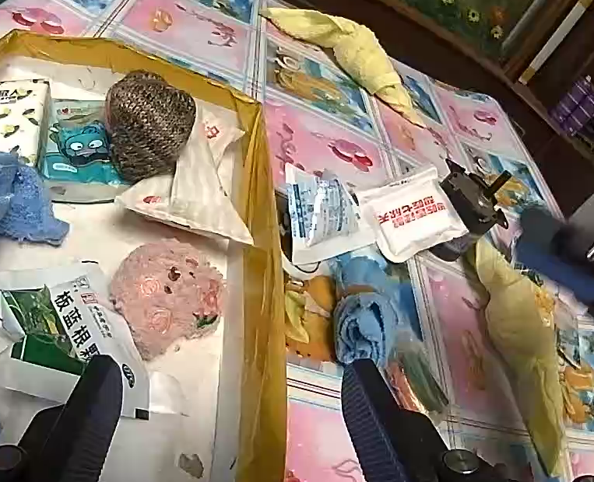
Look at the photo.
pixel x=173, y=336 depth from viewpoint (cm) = 20.3
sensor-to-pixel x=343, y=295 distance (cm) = 28.0
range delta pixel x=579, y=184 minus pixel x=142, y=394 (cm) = 145.6
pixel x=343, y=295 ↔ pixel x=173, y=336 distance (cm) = 11.3
